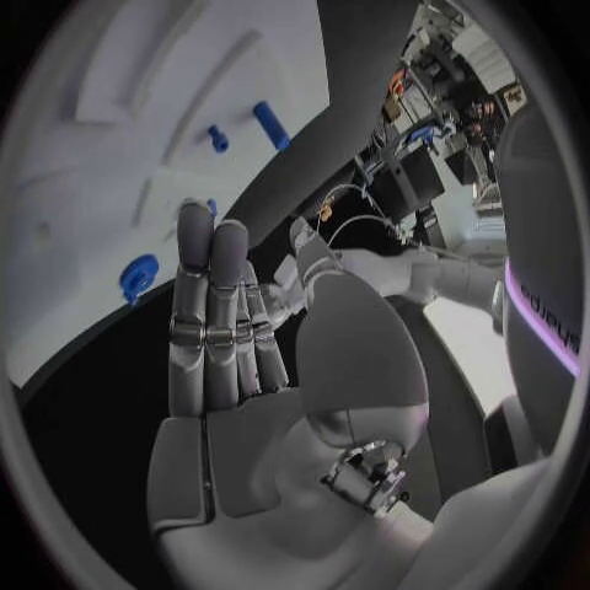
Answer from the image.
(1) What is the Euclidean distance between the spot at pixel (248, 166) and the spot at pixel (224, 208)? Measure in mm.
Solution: 79 millimetres
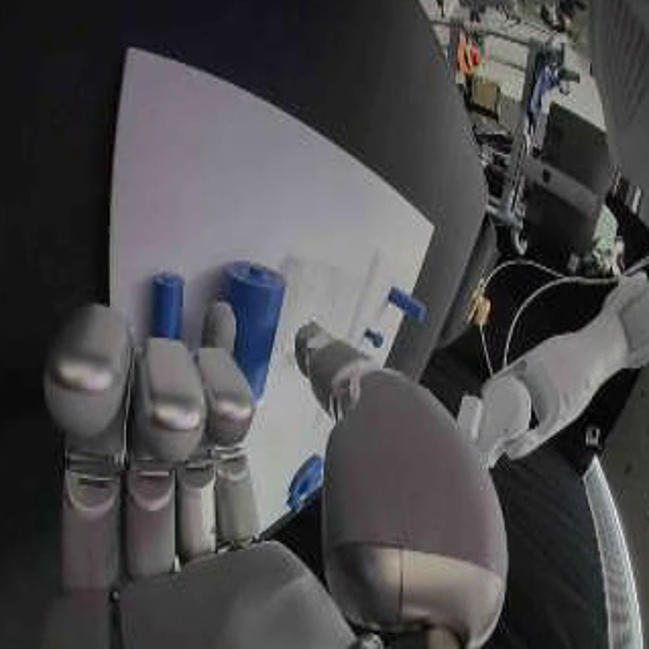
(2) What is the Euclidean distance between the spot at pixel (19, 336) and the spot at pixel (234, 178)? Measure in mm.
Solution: 116 millimetres
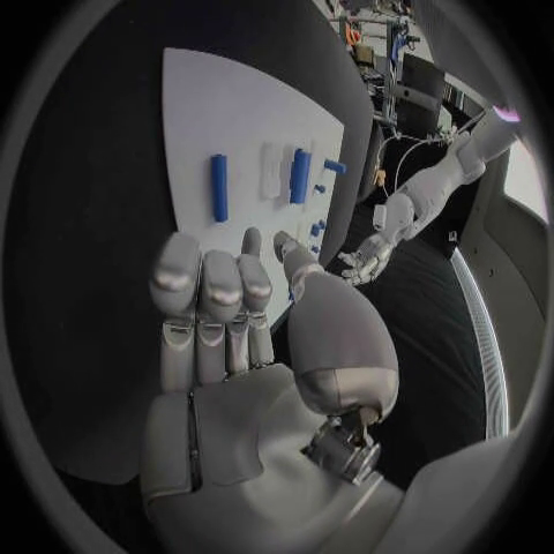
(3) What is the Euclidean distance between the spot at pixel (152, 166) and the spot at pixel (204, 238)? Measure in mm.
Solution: 76 millimetres
